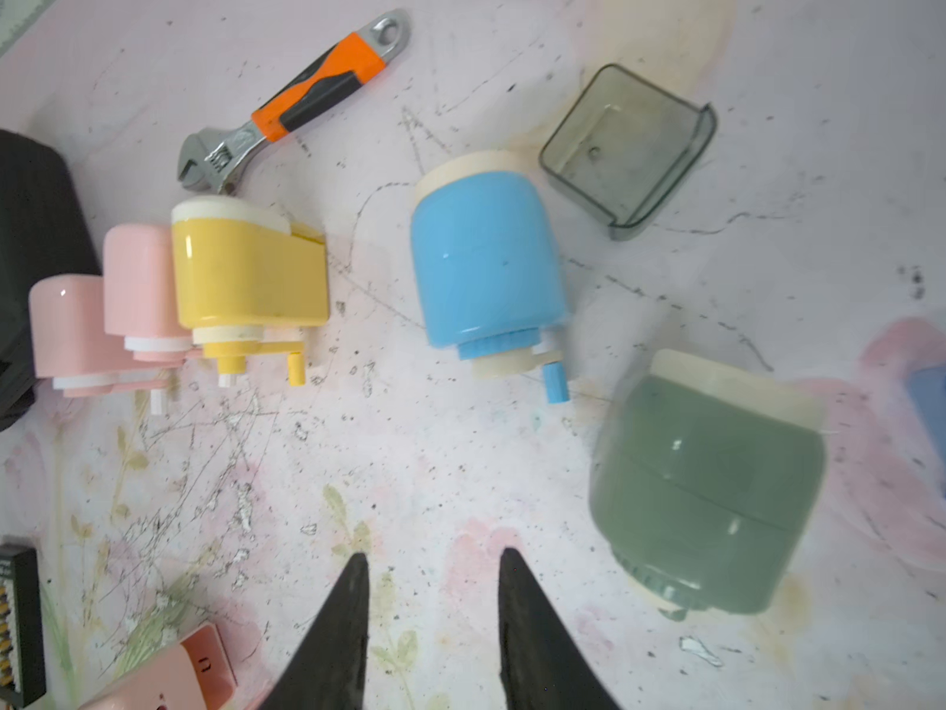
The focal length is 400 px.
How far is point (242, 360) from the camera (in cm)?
22.2
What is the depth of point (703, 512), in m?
0.117
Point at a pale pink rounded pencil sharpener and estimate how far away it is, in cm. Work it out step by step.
Position in the image: (140, 302)
Opposite edges: (147, 224), (148, 362)
Size in the image = √((148 - 147)² + (362 - 224)²) = 138 px
Real size ≈ 7.6 cm
Depth = focal length · real size / size in the image = 400 · 7.6 / 138 = 22.0 cm
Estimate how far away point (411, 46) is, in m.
0.246
